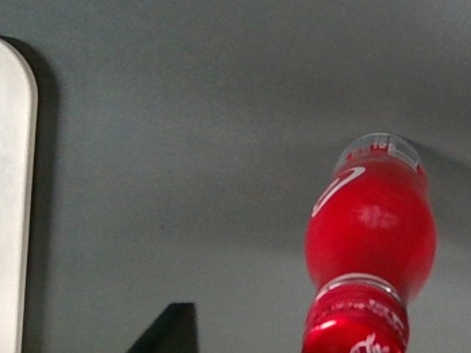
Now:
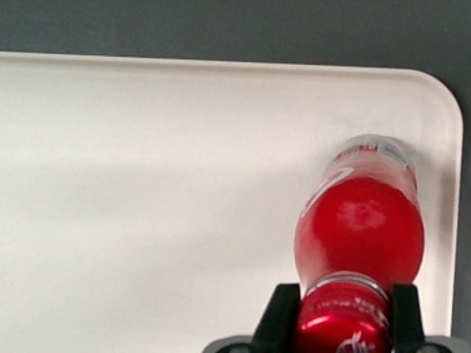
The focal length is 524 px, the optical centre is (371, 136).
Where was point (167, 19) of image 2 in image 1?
out of view
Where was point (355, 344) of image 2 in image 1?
moved
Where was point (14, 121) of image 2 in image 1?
out of view
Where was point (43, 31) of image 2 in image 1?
out of view
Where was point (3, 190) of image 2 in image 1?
out of view
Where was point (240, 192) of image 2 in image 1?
out of view
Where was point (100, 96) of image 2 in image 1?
out of view
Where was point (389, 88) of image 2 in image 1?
out of view
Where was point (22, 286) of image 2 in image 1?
out of view
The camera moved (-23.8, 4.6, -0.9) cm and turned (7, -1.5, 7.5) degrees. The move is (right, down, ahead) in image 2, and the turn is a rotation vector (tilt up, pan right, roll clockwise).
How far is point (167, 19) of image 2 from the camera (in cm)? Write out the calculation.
Match in image 1: out of view, so can't triangulate
Depth ≈ 32.0 cm
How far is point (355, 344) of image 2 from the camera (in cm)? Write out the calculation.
Match in image 1: it moved, so can't triangulate
Depth ≈ 12.6 cm
